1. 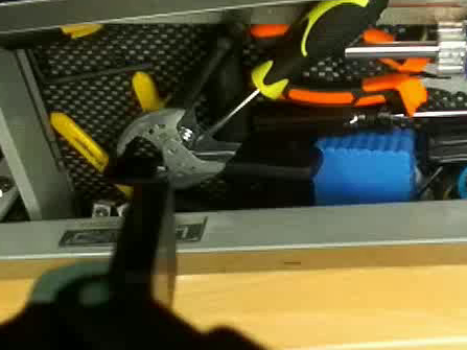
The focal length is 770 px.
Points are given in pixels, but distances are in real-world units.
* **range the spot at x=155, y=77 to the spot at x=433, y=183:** 21 centimetres.
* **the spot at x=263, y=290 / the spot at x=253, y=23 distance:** 17 centimetres.
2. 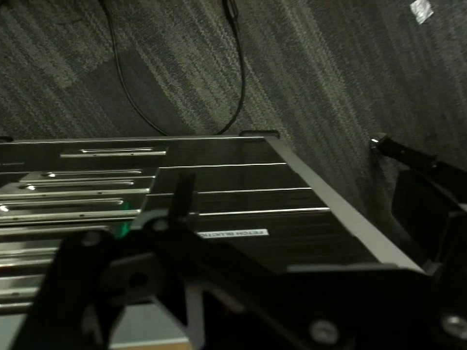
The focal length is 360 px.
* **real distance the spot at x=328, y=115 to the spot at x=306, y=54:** 21 centimetres.
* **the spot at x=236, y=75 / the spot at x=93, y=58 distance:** 41 centimetres.
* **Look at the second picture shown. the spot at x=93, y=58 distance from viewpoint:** 101 centimetres.
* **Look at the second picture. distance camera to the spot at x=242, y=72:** 110 centimetres.
